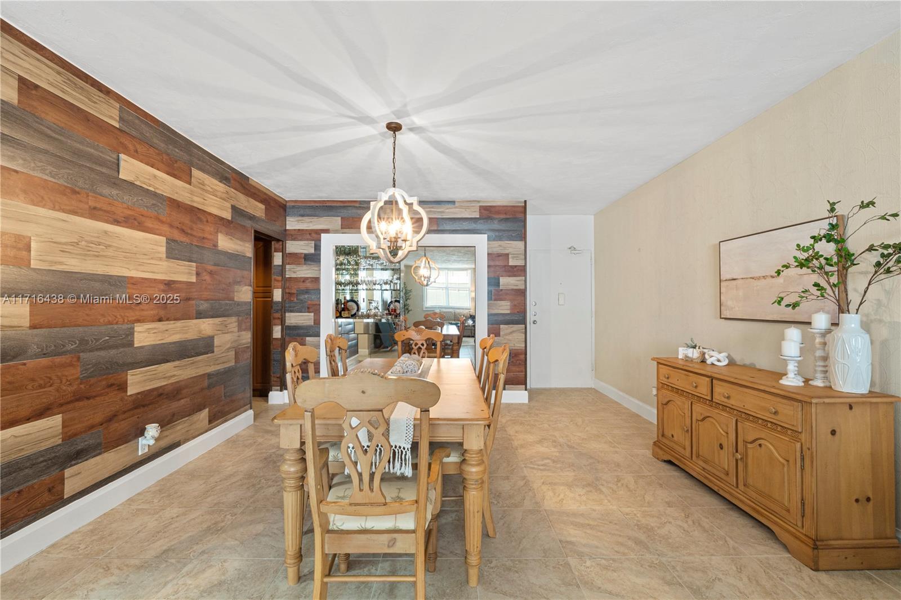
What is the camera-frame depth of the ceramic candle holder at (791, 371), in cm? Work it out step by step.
Opposite edges: (791, 356), (791, 386)
True size across the view ≈ 16.3 cm
Size in the image = 386 - 356 = 30 px
Focal length ≈ 380 px
Distance from the camera = focal length * true size / size in the image = 380 * 16.3 / 30 = 206.5 cm
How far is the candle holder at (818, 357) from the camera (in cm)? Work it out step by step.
Opposite edges: (821, 329), (819, 386)
True size across the view ≈ 31.3 cm
Size in the image = sqrt((821 - 819)^2 + (386 - 329)^2) = 57 px
Distance from the camera = focal length * true size / size in the image = 380 * 31.3 / 57 = 208.7 cm
